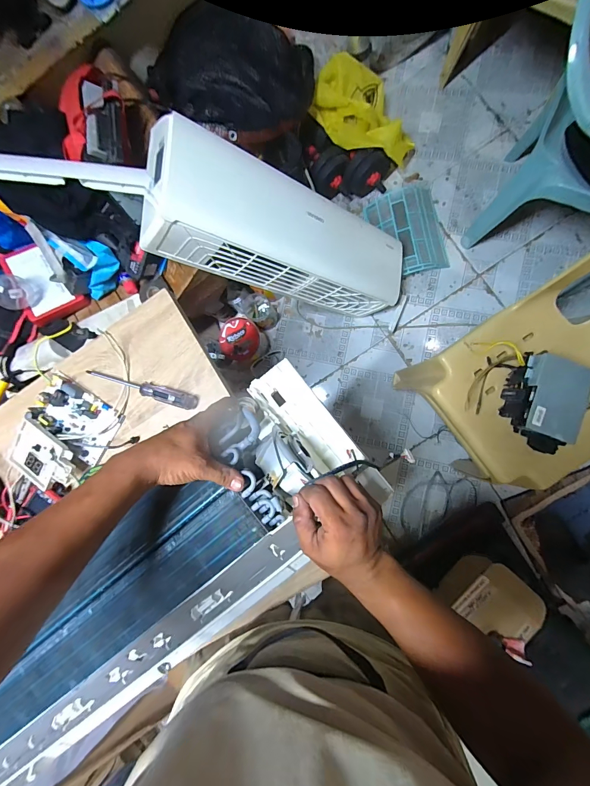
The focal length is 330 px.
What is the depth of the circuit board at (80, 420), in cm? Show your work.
Opposite edges: (37, 396), (109, 446)
Actual size parallel to the image plane ≈ 16.8 cm
Size in the image = √((109 - 37)² + (446 - 396)²) = 88 px
Depth = focal length × actual size / size in the image = 330 × 16.8 / 88 = 63.0 cm
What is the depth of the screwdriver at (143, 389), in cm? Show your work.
Opposite edges: (86, 373), (198, 404)
Actual size parallel to the image plane ≈ 21.9 cm
Size in the image = √((198 - 86)² + (404 - 373)²) = 116 px
Depth = focal length × actual size / size in the image = 330 × 21.9 / 116 = 62.3 cm
